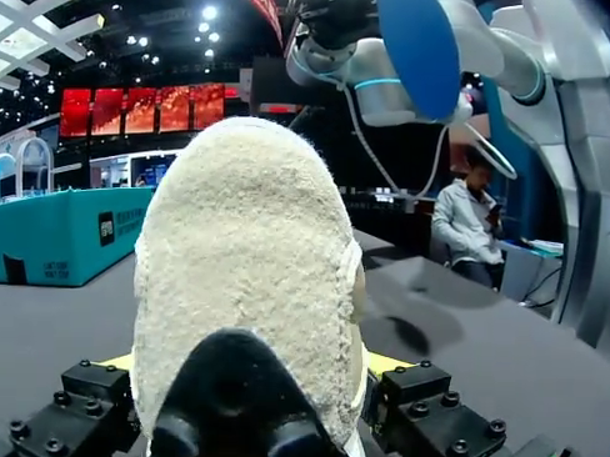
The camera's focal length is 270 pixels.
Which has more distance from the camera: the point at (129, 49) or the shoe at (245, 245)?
the point at (129, 49)
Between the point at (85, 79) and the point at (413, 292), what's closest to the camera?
the point at (413, 292)
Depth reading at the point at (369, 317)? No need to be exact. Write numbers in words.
ten inches
